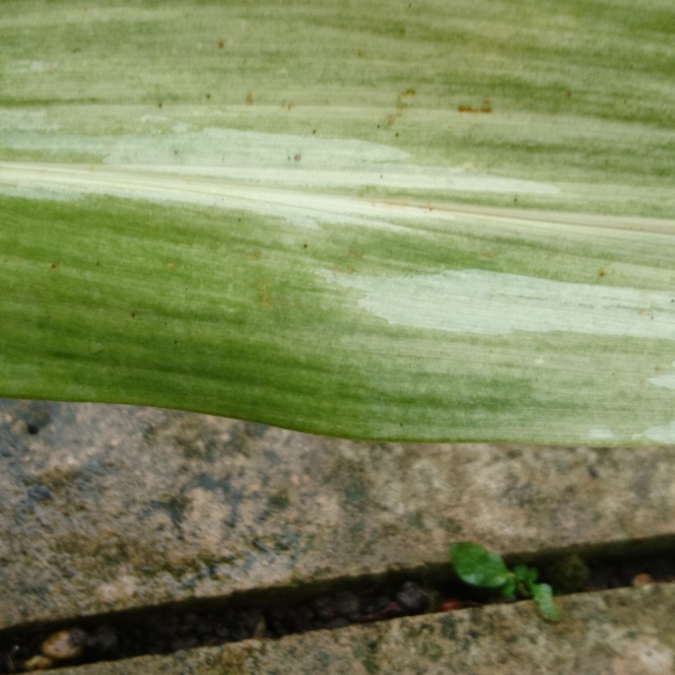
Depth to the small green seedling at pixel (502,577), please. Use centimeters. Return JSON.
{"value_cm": 26.5}
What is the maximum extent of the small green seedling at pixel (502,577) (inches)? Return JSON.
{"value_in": 1.1}
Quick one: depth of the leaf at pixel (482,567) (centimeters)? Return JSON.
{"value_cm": 26.6}
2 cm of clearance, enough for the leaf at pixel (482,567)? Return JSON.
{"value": true}
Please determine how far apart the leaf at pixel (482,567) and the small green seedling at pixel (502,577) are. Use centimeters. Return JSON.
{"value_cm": 0.5}
